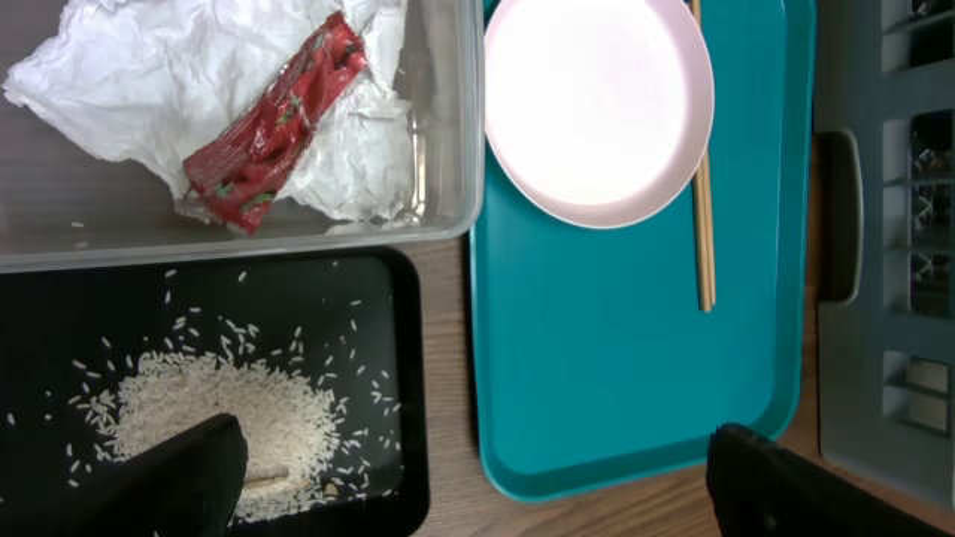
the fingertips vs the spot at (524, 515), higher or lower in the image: Higher.
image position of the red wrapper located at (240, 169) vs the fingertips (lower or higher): Higher.
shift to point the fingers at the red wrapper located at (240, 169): Left: 0.118 m; up: 0.012 m.
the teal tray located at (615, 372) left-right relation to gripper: Right.
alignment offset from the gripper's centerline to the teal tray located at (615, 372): Right: 0.109 m; down: 0.171 m.
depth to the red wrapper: 0.239 m.
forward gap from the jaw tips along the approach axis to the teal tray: 0.241 m.
